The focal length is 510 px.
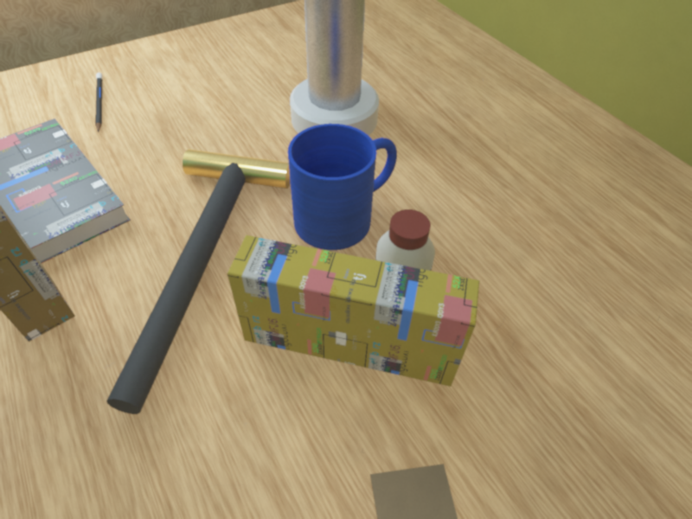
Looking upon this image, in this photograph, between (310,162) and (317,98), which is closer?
(310,162)

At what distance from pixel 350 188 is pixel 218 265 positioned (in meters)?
0.14

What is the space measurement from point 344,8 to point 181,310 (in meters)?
0.32

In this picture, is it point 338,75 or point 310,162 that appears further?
point 338,75

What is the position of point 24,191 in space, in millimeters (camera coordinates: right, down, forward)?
(-313, -66, 498)

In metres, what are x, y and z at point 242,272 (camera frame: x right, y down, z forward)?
(-0.071, 0.009, 0.353)

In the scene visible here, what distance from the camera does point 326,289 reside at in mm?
345

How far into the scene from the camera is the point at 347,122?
56.2 centimetres

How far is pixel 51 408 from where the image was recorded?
383mm

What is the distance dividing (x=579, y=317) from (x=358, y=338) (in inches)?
8.06

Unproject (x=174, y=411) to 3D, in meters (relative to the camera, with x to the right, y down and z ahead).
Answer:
(-0.128, 0.114, 0.383)

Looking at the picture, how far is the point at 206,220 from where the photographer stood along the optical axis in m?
0.47

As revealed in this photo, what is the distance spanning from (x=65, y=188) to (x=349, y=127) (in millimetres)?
285

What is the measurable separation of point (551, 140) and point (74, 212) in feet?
1.70

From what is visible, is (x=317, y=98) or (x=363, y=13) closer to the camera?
(x=363, y=13)

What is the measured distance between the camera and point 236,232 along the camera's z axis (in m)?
0.50

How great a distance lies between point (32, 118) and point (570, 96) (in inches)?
26.21

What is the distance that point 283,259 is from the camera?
1.183 ft

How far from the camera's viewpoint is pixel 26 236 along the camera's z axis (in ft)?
1.51

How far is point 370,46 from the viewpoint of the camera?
73.3cm

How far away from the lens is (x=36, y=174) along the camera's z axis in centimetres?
51.4

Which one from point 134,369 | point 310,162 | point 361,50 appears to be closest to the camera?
point 134,369

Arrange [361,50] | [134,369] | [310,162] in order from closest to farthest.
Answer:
[134,369] < [310,162] < [361,50]
